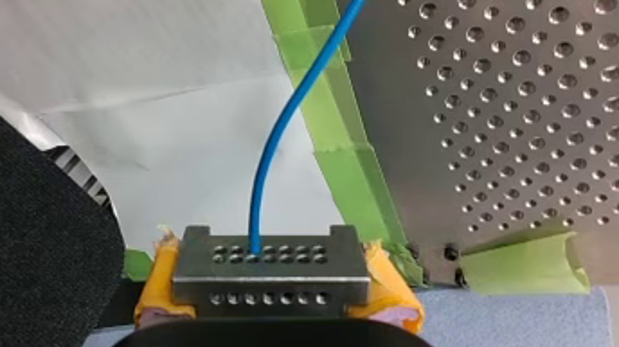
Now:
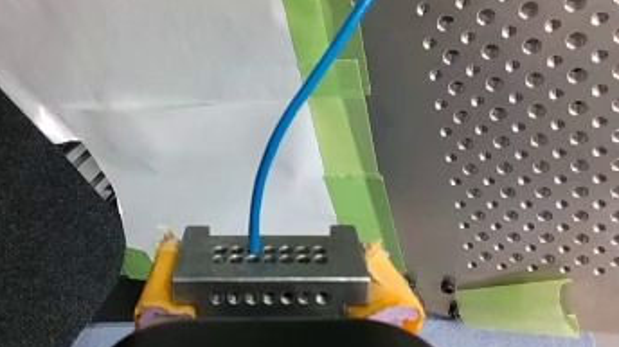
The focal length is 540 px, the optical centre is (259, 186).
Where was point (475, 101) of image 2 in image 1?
[458, 55]
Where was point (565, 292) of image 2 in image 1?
[571, 245]
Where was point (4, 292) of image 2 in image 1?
[4, 303]
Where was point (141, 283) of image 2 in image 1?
[141, 284]
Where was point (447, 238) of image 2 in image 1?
[444, 203]
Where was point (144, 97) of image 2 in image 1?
[125, 92]
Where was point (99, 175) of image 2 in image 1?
[91, 179]
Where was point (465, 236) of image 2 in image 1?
[462, 199]
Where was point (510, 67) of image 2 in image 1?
[489, 15]
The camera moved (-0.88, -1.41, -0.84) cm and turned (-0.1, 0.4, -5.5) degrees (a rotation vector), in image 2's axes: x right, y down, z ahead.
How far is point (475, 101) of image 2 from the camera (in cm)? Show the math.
Same point in image 1: (458, 55)
Lens distortion: small
Corrected for the turn = (458, 55) rotated by (0.1, -0.4, 5.5) degrees = (465, 74)
Shift in y = 74 − 101 = -27 px
Pixels from centre = 74 − 186 = -112 px
Depth = (focal length × move down − pixels from centre × move ahead) ÷ shift = (540 × (-1.41) − (-112) × (-0.84)) ÷ (-27) = (-761.4 − 94.08) ÷ (-27) = -855.48 ÷ (-27) = 31.7 cm
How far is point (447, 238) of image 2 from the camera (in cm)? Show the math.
Same point in image 1: (444, 203)
Lens distortion: small
Corrected for the turn = (444, 203) rotated by (0.1, -0.4, 5.5) degrees = (437, 219)
Shift in y = 219 − 238 = -19 px
Pixels from centre = 219 − 186 = 33 px
Depth = (focal length × move down − pixels from centre × move ahead) ÷ shift = (540 × (-1.41) − 33 × (-0.84)) ÷ (-19) = (-761.4 − (-27.72)) ÷ (-19) = -733.68 ÷ (-19) = 38.6 cm
